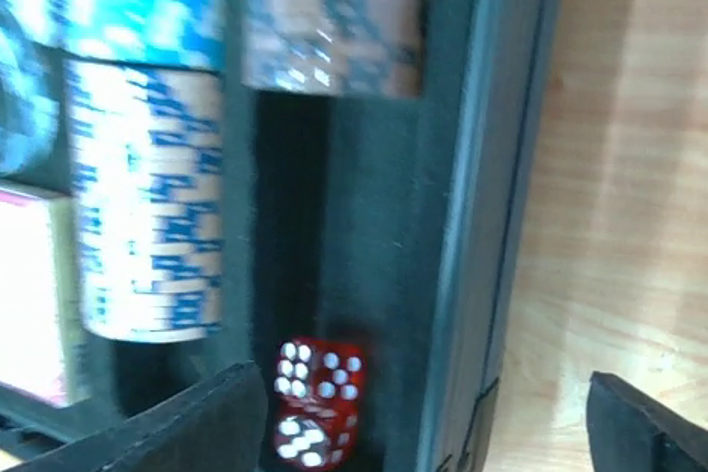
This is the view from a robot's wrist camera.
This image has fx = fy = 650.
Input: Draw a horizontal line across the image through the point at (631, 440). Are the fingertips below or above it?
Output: Above
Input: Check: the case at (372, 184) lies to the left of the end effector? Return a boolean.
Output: True
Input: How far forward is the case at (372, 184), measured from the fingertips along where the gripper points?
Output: 4.8 centimetres
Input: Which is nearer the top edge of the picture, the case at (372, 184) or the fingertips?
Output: The case at (372, 184)
